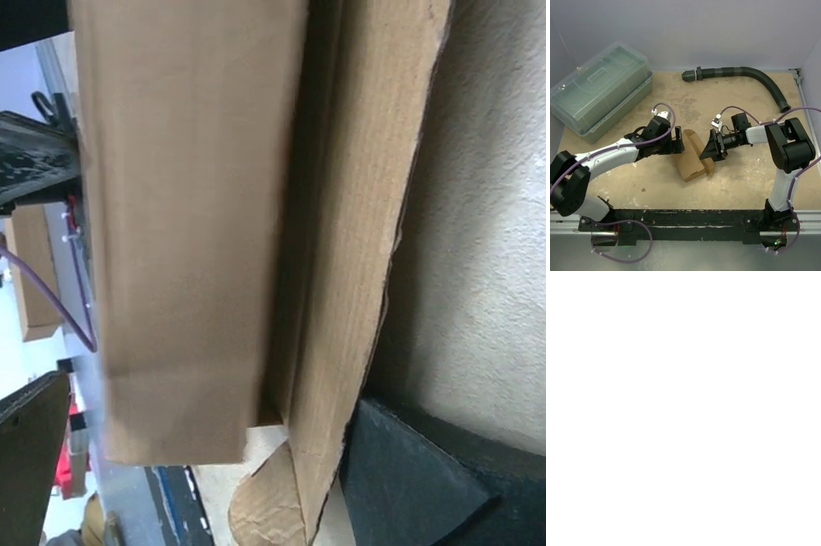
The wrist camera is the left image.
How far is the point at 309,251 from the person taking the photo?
137 mm

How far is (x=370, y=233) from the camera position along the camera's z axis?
11.0cm

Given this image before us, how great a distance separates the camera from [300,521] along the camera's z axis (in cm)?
15.7

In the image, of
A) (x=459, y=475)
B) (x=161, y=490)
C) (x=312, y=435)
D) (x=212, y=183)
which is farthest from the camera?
(x=161, y=490)

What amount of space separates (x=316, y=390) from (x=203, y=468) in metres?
0.179

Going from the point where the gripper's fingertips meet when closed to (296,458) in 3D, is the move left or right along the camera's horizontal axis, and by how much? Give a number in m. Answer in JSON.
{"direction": "right", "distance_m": 0.030}

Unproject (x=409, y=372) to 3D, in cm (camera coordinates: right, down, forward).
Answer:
(3.2, 2.4, 12.6)

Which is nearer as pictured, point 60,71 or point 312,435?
point 312,435

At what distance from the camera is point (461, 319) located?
10.9cm

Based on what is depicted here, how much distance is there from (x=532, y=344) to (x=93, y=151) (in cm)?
10.0

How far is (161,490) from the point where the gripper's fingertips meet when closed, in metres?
0.268

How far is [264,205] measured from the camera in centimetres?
12.5

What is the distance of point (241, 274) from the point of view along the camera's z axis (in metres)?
0.132

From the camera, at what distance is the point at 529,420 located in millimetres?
99

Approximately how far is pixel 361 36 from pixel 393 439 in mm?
82

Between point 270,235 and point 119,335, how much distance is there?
0.050 metres

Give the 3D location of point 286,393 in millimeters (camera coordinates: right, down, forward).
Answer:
(4, 39, 161)

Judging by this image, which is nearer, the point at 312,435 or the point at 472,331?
the point at 472,331

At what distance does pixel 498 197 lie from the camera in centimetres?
9.7

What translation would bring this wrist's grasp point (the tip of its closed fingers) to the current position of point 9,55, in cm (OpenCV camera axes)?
(-35.1, -33.7, 51.1)

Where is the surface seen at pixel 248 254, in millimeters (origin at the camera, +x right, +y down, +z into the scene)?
(-7, -5, 130)

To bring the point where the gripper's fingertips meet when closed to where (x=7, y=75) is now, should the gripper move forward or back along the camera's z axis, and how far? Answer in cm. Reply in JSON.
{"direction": "forward", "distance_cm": 52.8}

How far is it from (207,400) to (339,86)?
93mm

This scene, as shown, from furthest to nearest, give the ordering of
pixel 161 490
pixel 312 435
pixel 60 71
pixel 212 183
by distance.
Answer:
pixel 60 71 → pixel 161 490 → pixel 312 435 → pixel 212 183

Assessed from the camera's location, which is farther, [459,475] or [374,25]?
[374,25]

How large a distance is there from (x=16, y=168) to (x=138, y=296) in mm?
60

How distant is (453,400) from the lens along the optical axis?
115 millimetres
